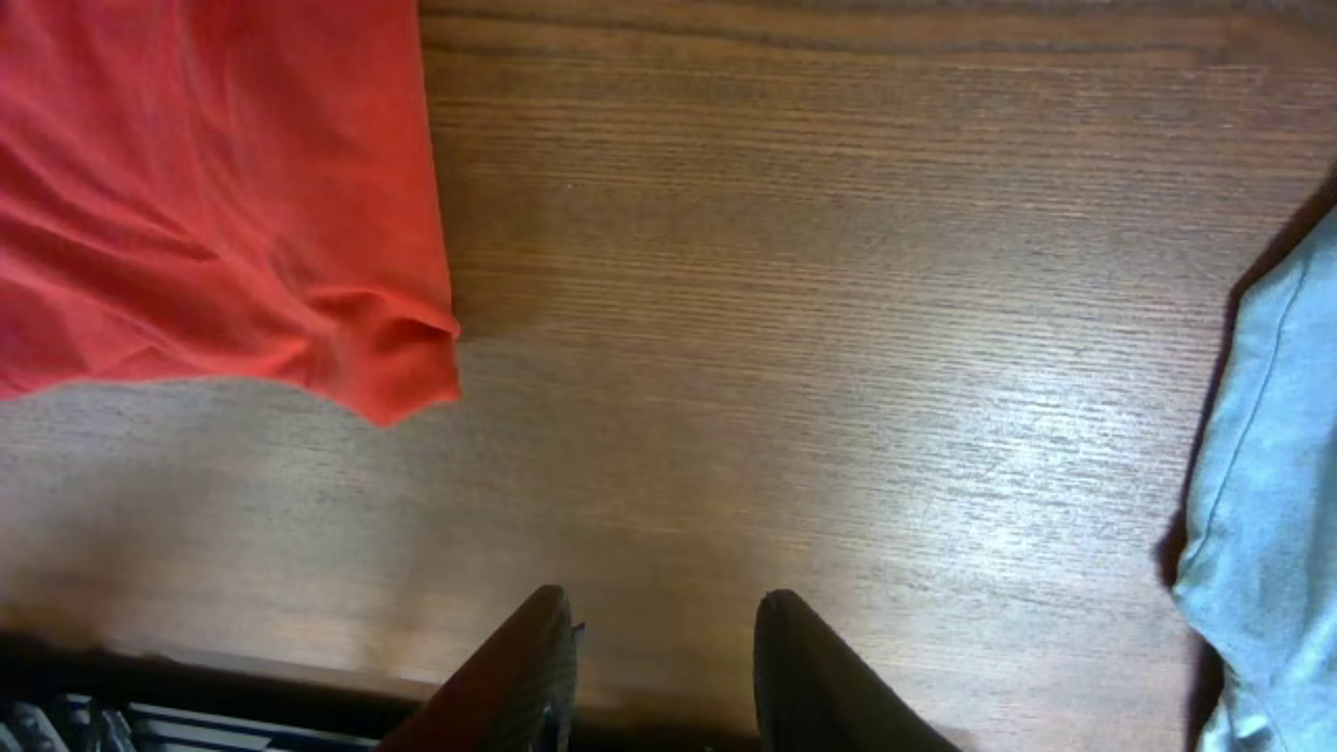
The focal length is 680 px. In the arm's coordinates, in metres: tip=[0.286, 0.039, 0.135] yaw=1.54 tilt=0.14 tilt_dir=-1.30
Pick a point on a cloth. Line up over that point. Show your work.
Cloth: at (1256, 588)
Where the gripper would land: (723, 281)
Gap right in the picture ≈ 0.188 m
Gap up in the picture ≈ -0.095 m
Picture right, in the arm's axes = (cos(yaw), sin(yaw)) = (cos(1.54), sin(1.54)) = (0.031, 1.000)
Picture up, in the arm's axes = (-sin(yaw), cos(yaw)) = (-1.000, 0.031)
Move = gap right × picture right + gap up × picture up = 0.188 × (0.031, 1.000) + (-0.095) × (-1.000, 0.031) = (0.101, 0.185) m
Target = tip + move = (0.286, 0.039) + (0.101, 0.185) = (0.387, 0.224) m
Length of the move = √(0.101² + 0.185²) = 0.211 m
Lined up before the move (within 0.02 m)? 0.211 ≥ 0.02, so no
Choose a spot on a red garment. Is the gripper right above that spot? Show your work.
Red garment: at (224, 249)
Where the gripper would land: (723, 281)
Gap right in the picture ≈ -0.175 m
Gap up in the picture ≈ 0.005 m
Picture right, in the arm's axes = (cos(yaw), sin(yaw)) = (cos(1.54), sin(1.54)) = (0.031, 1.000)
Picture up, in the arm's axes = (-sin(yaw), cos(yaw)) = (-1.000, 0.031)
Move = gap right × picture right + gap up × picture up = -0.175 × (0.031, 1.000) + 0.005 × (-1.000, 0.031) = (-0.010, -0.175) m
Target = tip + move = (0.286, 0.039) + (-0.010, -0.175) = (0.276, -0.136) m
Length of the move = √((-0.010)² + (-0.175)²) = 0.175 m
Lined up (within 0.02 m)? 0.175 ≥ 0.02, so no
